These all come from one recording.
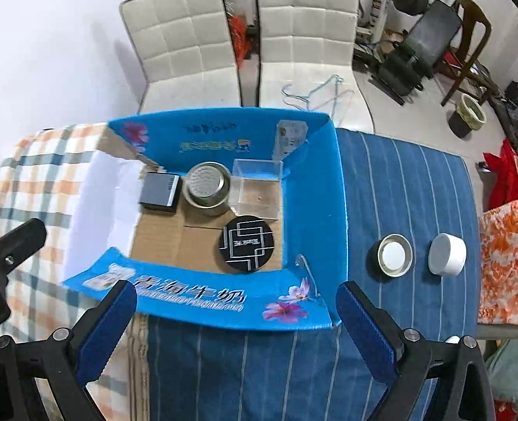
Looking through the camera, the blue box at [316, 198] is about 28.1 cm away.
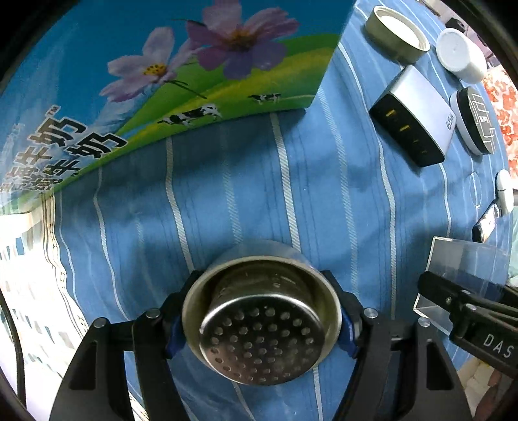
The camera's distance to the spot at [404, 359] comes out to 5.5 cm.
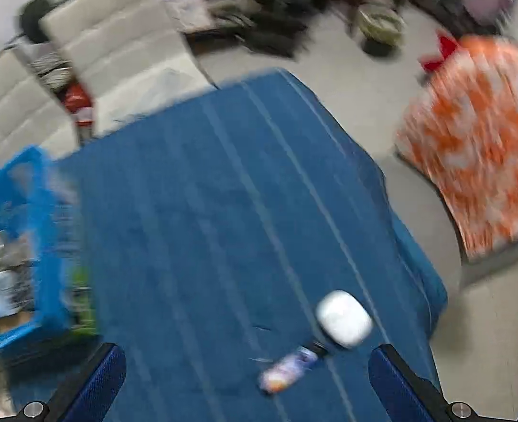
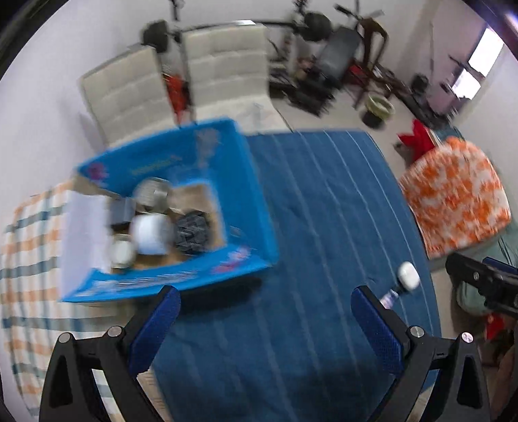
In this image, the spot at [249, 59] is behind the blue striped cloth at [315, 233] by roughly 43.3 cm.
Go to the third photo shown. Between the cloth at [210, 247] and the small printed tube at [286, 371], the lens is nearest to the small printed tube.
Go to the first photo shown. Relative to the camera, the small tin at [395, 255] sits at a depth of 30.5 cm.
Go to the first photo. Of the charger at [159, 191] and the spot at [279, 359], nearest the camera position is the spot at [279, 359].
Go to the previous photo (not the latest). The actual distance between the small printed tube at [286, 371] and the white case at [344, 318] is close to 7.5 cm.
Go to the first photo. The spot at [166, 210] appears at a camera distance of 34.3 cm.
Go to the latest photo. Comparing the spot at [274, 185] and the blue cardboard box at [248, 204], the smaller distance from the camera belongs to the blue cardboard box at [248, 204].
